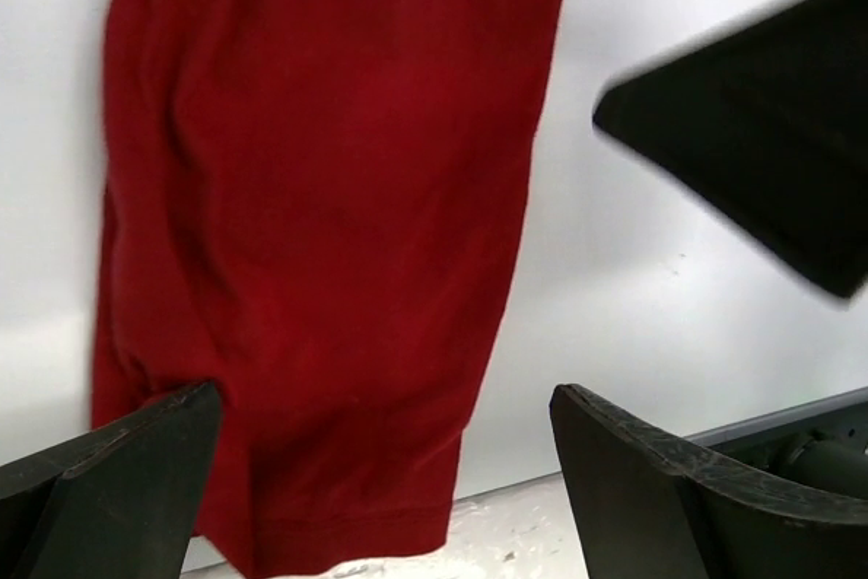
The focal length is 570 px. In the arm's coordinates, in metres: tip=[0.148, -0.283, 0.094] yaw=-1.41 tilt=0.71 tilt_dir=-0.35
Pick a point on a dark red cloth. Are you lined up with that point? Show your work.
Dark red cloth: at (321, 133)
Going straight down, the gripper lands at: (311, 321)
Offset right in the image ≈ 0.007 m
Offset up in the image ≈ 0.069 m
Image right, in the arm's axes = (cos(yaw), sin(yaw)) = (cos(-1.41), sin(-1.41)) = (0.160, -0.987)
Image up, in the arm's axes = (-sin(yaw), cos(yaw)) = (0.987, 0.160)
Move = offset right · image right + offset up · image up = 0.007 · (0.160, -0.987) + 0.069 · (0.987, 0.160) = (0.069, 0.004) m
New position = tip + move = (0.148, -0.283) + (0.069, 0.004) = (0.217, -0.279) m
Distance to move = √(0.069² + 0.004²) = 0.069 m
Lined up (within 0.02 m)? 0.069 ≥ 0.02, so no
